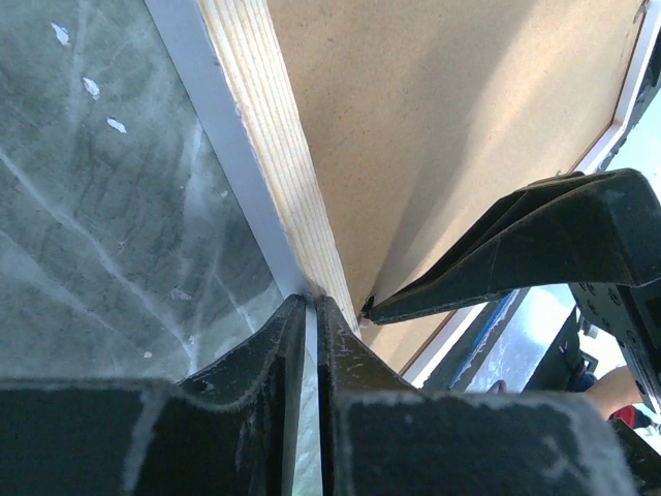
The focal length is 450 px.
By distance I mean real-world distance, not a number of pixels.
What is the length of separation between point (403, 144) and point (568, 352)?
1.086 m

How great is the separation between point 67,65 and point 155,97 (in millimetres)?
19

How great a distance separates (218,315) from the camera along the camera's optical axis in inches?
5.67

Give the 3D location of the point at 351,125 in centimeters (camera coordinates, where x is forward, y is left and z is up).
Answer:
(13.7, -0.7, 3.8)

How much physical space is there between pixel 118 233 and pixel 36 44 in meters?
0.043

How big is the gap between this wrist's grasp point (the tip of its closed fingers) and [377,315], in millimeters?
44

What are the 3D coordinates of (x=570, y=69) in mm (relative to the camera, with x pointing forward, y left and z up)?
(252, -136, 101)

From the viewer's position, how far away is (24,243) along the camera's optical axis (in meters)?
0.092

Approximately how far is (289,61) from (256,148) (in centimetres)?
2.6

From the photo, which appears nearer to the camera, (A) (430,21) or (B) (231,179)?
(B) (231,179)

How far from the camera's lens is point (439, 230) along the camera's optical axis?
214mm

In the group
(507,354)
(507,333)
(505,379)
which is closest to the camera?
(507,333)

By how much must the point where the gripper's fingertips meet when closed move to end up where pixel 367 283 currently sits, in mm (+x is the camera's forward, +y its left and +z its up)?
(36, -22, 4)

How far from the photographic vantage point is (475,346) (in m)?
0.388

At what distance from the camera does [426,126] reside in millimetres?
167

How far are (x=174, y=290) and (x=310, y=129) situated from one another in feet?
0.197

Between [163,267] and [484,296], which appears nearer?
[163,267]

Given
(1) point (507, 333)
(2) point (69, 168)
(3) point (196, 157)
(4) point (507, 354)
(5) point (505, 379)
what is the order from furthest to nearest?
(5) point (505, 379) > (4) point (507, 354) > (1) point (507, 333) > (3) point (196, 157) > (2) point (69, 168)

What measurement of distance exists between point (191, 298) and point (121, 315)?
21mm

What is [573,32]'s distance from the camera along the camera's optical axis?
0.763 ft

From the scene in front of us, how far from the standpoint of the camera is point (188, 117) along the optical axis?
4.22 inches

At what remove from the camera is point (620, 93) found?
35.5 centimetres

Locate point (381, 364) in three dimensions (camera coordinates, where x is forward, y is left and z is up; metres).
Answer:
(0.088, -0.010, -0.023)

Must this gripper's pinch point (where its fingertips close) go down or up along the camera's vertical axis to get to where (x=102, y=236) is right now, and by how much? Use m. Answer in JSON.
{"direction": "up", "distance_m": 0.021}

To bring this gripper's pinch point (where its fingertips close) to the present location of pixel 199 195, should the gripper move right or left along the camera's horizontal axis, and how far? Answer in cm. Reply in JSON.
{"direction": "left", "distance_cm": 2.8}

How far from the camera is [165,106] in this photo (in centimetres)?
10.2

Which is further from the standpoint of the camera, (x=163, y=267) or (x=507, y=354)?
(x=507, y=354)
